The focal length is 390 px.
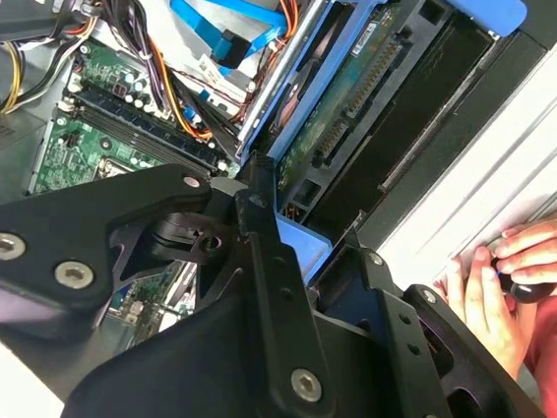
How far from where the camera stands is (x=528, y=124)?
0.39m

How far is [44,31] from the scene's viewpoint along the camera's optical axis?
0.26 m

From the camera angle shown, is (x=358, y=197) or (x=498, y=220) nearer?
(x=358, y=197)

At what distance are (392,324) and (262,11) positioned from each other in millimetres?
213

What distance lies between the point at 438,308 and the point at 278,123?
0.445 feet

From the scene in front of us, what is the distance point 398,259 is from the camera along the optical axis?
18.28 inches

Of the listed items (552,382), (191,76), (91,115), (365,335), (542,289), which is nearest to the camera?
(365,335)

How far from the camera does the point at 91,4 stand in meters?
0.29

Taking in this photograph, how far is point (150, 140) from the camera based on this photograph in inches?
14.30

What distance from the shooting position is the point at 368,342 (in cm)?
9.4

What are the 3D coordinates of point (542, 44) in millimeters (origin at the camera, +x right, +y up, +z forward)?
(124, 77, 186)

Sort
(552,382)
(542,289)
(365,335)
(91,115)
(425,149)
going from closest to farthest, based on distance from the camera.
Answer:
(365,335), (425,149), (91,115), (542,289), (552,382)

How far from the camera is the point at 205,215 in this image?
0.383ft

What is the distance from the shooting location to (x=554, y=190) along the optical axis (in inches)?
16.50

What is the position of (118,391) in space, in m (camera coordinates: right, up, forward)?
(-0.024, -0.028, 0.058)

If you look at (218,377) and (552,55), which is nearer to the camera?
(218,377)

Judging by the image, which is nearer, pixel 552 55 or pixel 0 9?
pixel 0 9

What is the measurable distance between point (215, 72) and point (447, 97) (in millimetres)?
177

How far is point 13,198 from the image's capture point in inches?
15.09

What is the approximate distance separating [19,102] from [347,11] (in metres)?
0.31

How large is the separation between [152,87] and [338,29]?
162 millimetres

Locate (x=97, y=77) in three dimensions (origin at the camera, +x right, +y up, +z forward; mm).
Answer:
(-161, 118, 342)

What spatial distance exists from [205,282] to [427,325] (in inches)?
2.67
